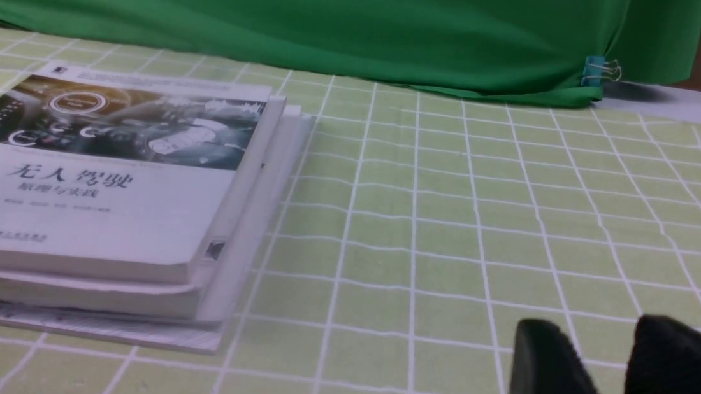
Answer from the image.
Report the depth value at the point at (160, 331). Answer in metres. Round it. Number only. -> 0.31
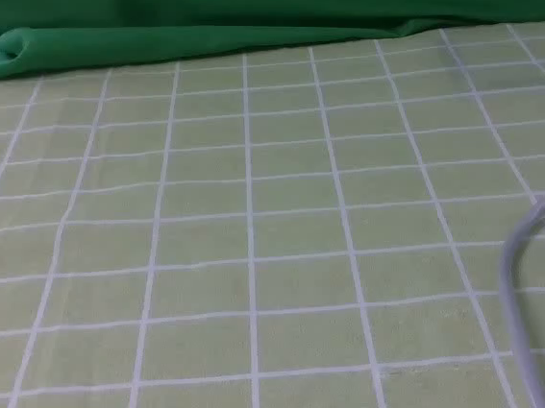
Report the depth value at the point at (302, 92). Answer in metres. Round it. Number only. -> 0.56
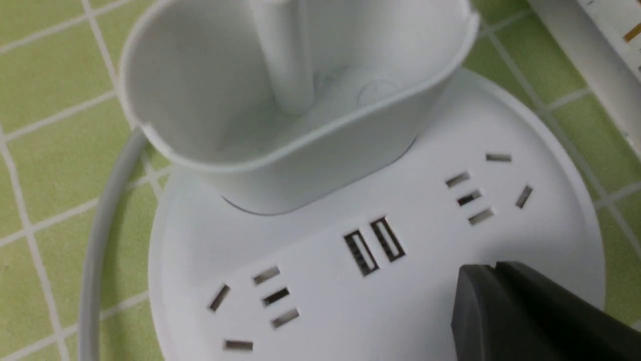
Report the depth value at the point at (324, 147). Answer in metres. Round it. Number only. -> 0.10
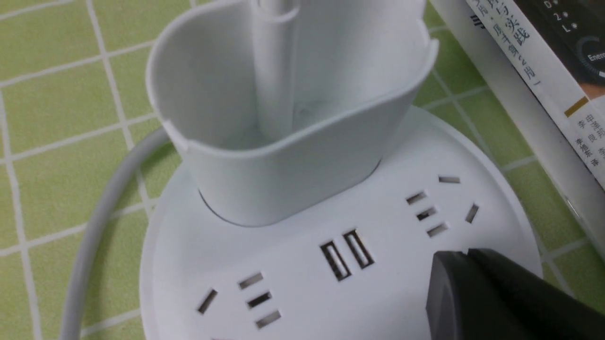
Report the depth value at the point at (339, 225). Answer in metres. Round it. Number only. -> 0.14
